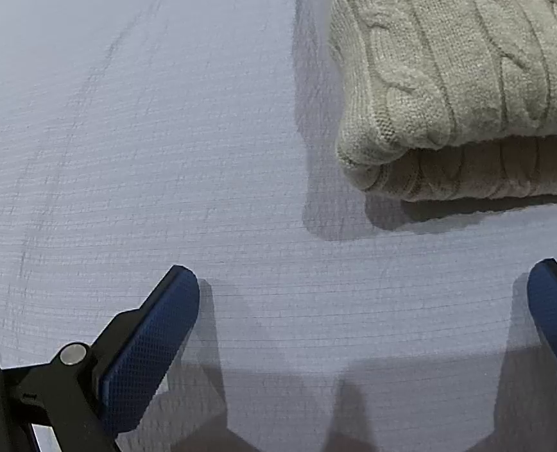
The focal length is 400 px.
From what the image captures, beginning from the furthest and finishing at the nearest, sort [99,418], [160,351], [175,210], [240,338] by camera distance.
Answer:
[175,210] → [240,338] → [160,351] → [99,418]

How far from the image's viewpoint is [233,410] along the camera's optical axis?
0.110 m

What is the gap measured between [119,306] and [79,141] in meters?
0.078

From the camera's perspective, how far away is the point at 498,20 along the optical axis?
0.243ft

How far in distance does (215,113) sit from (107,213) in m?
0.058

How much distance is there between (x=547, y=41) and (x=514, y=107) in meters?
0.020

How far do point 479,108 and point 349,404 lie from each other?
8.7 cm

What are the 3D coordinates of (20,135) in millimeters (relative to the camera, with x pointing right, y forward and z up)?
(-135, 168, 38)

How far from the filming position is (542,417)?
89mm

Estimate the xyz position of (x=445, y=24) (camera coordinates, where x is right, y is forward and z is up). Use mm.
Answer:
(38, 78, 47)

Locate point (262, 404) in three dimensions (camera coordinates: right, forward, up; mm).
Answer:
(-7, 110, -53)

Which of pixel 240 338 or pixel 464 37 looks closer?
pixel 464 37

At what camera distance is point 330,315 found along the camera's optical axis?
4.53 inches

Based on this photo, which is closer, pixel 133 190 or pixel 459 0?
pixel 459 0

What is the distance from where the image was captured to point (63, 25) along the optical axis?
0.202 m

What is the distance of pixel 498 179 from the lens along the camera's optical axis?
0.103 metres

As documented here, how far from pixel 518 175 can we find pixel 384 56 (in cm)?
5.8

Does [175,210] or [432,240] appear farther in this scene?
[175,210]

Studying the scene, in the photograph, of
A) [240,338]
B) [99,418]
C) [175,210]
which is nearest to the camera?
[99,418]

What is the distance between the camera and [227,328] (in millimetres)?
120

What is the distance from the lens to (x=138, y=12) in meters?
0.189

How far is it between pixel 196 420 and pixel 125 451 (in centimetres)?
3.1

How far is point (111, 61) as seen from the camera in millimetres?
177
